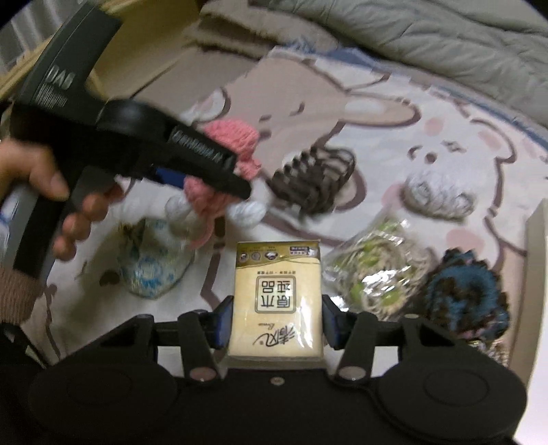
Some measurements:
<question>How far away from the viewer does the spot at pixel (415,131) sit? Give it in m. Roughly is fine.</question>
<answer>Looks like 0.31 m.</answer>
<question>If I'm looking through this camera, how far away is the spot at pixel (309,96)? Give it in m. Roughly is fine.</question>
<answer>That's 0.39 m.</answer>
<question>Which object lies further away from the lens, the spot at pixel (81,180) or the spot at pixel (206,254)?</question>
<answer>The more distant is the spot at pixel (206,254).</answer>
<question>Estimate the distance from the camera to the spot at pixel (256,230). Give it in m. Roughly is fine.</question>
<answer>0.27 m or so.</answer>
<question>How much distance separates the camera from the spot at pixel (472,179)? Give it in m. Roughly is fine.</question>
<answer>The camera is 0.25 m from the spot at pixel (472,179).</answer>
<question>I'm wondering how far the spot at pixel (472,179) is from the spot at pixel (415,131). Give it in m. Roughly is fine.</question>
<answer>roughly 0.11 m</answer>
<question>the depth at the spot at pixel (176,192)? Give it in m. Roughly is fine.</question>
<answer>Close to 0.31 m.</answer>
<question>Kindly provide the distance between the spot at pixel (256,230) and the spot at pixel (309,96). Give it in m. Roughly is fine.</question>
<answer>I'd say 0.28 m.</answer>
